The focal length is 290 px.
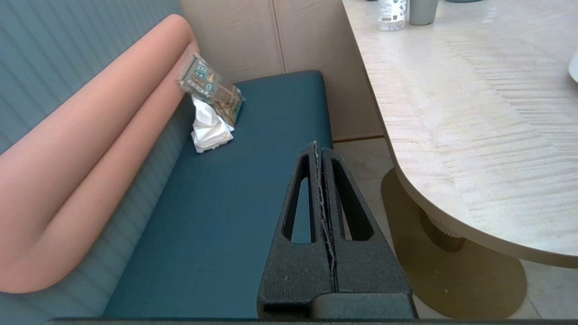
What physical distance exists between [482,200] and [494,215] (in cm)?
2.2

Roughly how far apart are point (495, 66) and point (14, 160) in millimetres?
885

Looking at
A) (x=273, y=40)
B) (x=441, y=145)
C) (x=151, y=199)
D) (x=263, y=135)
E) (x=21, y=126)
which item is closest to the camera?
(x=441, y=145)

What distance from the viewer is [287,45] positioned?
1477 millimetres

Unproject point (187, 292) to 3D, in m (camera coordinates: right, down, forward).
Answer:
(-0.242, 0.297, 0.666)

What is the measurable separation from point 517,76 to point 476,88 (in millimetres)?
83

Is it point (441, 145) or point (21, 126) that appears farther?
point (21, 126)

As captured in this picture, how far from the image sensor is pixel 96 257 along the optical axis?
2.206 feet

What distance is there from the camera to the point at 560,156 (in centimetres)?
35.8

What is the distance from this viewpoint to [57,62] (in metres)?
0.623

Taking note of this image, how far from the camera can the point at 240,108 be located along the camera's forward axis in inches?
51.27

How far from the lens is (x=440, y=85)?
0.531 m

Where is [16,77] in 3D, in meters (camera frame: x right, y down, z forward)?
(-0.508, -0.157, 0.531)

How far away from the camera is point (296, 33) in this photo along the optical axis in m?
1.434

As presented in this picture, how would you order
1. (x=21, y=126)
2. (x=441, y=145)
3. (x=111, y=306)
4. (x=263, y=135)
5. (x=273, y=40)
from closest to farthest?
(x=441, y=145) < (x=21, y=126) < (x=111, y=306) < (x=263, y=135) < (x=273, y=40)

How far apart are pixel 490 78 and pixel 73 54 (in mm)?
877

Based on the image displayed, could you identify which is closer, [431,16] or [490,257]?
[431,16]

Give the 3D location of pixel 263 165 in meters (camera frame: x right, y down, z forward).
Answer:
(-0.094, 0.006, 0.976)

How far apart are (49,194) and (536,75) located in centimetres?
89.6

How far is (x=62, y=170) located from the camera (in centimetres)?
56.3

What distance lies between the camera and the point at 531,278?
0.989 metres

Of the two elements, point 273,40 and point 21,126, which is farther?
point 273,40

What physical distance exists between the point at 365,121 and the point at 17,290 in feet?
5.378
